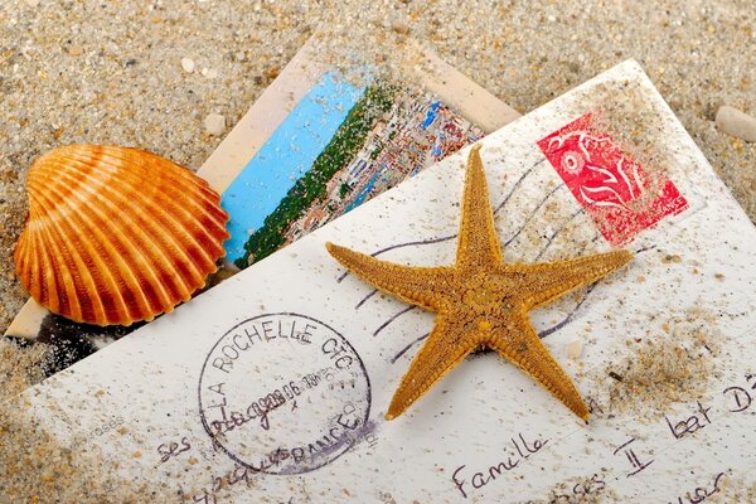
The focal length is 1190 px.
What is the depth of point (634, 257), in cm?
21.9
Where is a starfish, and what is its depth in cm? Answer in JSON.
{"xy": [480, 299], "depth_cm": 20.8}
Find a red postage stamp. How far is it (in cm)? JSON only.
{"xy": [610, 182], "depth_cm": 22.1}
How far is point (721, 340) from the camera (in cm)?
21.6
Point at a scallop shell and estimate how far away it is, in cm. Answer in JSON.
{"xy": [117, 233], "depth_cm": 21.2}
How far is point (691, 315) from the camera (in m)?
0.217
